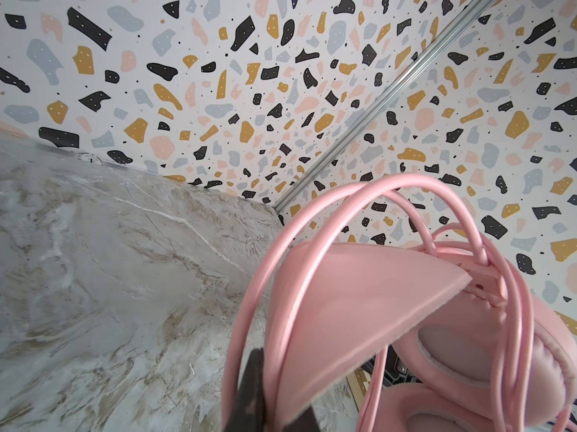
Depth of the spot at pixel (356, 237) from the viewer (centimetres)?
I'd say 82 cm.

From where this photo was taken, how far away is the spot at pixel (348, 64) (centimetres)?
Around 64 cm.

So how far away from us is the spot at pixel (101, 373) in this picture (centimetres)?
It's about 28 cm away.

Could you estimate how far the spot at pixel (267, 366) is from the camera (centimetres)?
That's 7 cm.

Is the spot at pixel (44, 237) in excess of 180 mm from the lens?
Yes.

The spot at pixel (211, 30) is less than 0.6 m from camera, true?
Yes.

